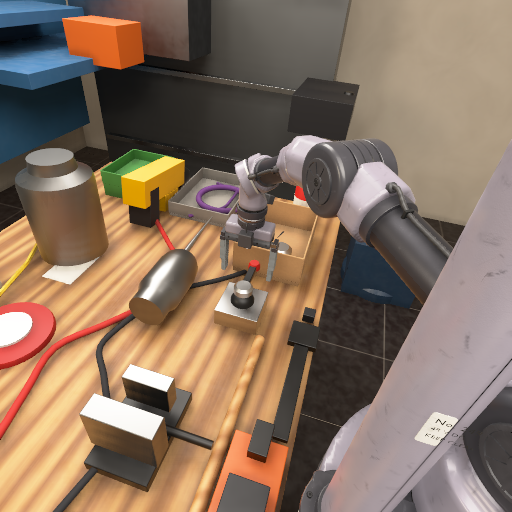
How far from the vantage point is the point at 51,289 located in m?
0.958

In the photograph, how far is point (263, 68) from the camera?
2.131m

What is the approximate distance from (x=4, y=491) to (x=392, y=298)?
6.275 feet

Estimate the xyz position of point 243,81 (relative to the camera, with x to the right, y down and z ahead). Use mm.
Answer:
(-75, -1053, 2177)

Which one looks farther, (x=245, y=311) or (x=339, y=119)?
(x=339, y=119)

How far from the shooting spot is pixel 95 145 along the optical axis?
3456mm

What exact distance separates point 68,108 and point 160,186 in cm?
173.9

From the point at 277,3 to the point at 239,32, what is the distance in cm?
25.8

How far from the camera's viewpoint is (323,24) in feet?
6.303

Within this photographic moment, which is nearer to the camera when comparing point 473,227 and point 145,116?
point 473,227

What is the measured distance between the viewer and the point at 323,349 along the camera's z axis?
71.20 inches

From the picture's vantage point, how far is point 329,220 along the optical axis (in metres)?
1.348

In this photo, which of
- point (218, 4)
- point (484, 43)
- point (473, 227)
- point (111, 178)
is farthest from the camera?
point (484, 43)

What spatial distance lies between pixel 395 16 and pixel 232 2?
1036mm

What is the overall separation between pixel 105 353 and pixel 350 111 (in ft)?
4.961

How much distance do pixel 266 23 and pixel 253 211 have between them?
1691mm

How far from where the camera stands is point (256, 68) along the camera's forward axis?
2.142 m

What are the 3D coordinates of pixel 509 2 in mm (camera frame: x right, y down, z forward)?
(1448, -1448, 2061)

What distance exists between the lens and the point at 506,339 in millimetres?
155

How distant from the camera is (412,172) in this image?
276.1cm

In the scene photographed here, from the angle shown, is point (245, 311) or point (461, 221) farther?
point (461, 221)

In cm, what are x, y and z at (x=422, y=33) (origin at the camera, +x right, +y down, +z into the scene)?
(104.1, -139.1, 225.5)

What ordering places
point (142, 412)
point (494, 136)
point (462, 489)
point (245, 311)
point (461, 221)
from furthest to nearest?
1. point (461, 221)
2. point (494, 136)
3. point (245, 311)
4. point (142, 412)
5. point (462, 489)
